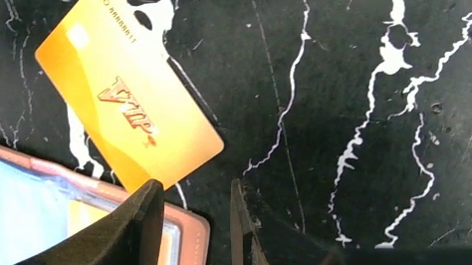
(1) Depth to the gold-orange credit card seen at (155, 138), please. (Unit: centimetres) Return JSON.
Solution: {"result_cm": 18.4}
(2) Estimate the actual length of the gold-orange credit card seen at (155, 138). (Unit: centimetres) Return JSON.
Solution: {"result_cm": 8.6}
